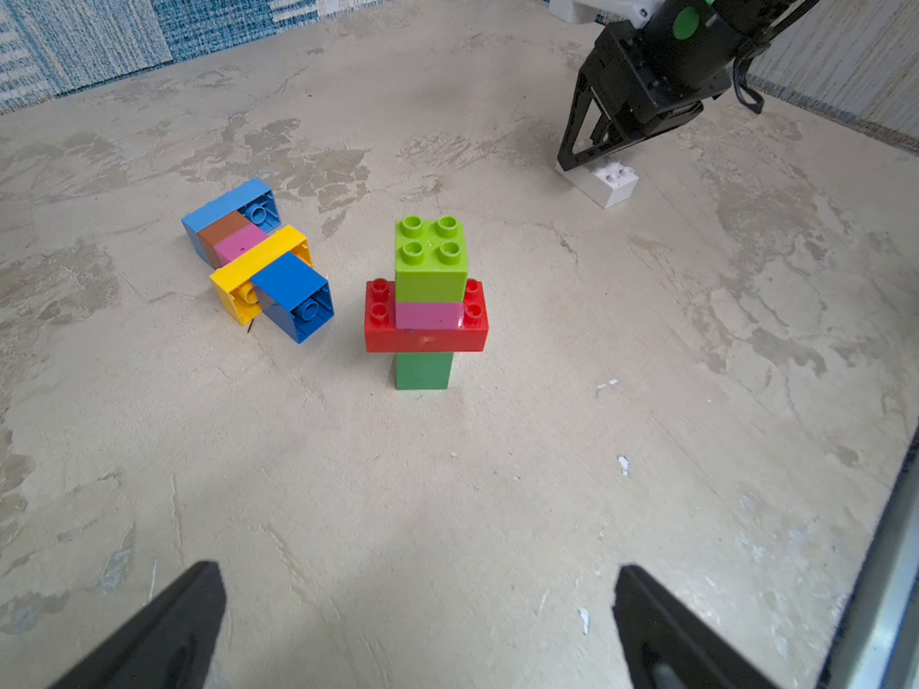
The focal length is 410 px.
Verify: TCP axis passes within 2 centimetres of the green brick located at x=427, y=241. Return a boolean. False
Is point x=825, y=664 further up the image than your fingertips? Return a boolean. False
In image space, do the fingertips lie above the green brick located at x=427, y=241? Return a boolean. False
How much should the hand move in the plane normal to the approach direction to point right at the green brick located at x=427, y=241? Right: 0.2 centimetres and up: 4.9 centimetres
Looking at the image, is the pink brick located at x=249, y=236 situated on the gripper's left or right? Left
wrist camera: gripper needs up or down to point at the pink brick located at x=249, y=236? Up
